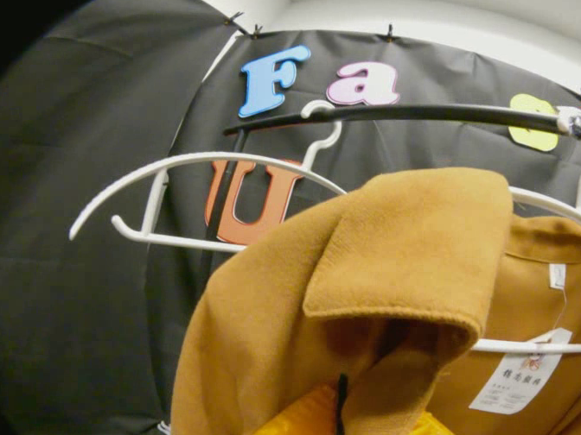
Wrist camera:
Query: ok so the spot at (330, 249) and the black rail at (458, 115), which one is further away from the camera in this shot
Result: The black rail at (458, 115).
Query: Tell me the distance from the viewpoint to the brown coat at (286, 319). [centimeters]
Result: 9.1 cm.
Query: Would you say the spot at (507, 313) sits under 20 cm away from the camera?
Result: Yes.
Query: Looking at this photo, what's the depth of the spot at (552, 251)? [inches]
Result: 4.0 in.
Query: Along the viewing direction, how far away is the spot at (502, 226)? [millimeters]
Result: 74 mm.
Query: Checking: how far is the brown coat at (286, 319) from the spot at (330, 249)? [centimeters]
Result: 3.3 cm.
